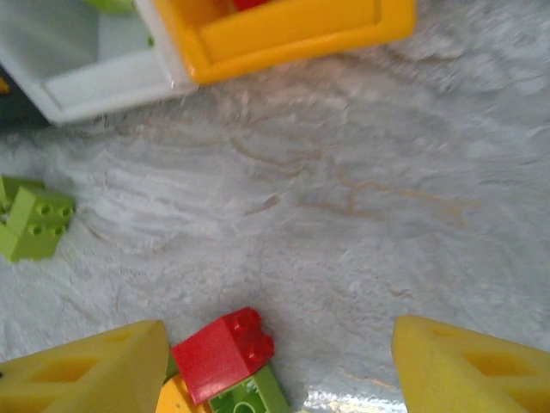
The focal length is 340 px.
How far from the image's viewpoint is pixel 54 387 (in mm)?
59

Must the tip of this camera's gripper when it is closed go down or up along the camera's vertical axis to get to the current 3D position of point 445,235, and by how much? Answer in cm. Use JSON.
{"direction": "up", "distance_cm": 2.1}

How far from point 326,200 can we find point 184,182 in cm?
9.9

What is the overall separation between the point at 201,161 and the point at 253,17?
0.09 m

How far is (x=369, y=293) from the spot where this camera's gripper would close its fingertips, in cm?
9.6

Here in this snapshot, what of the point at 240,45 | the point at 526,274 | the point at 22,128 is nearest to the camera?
the point at 526,274

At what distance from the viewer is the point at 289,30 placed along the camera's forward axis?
164mm

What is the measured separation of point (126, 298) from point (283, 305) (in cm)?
11.7

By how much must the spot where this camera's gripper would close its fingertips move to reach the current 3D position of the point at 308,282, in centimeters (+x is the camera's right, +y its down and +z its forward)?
(1.7, 0.7, 9.5)

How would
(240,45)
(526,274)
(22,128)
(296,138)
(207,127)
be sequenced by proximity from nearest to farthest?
(526,274) < (240,45) < (296,138) < (207,127) < (22,128)

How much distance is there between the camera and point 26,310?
27.1cm

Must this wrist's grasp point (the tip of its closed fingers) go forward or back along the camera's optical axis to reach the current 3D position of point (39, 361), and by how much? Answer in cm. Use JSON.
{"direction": "back", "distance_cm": 2.5}

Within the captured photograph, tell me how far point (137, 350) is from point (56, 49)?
0.25 meters

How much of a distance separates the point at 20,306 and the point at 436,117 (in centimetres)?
33.7

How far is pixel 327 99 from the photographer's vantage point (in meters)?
0.20

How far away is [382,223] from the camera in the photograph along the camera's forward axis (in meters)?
0.18

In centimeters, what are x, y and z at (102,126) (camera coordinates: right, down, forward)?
(-13.5, -6.2, 26.0)

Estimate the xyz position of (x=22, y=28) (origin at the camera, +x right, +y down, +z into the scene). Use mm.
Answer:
(-162, -114, 213)

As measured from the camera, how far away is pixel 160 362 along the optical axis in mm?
89

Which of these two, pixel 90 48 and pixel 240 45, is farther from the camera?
pixel 90 48

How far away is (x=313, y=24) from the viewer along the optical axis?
161 mm

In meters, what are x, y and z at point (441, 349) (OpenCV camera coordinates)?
(0.035, 0.030, 0.070)

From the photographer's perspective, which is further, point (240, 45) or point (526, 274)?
point (240, 45)

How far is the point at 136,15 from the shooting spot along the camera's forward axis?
0.837 ft

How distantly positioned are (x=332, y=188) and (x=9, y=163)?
294 mm

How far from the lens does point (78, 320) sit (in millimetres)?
249

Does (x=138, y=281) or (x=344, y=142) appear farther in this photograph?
(x=138, y=281)
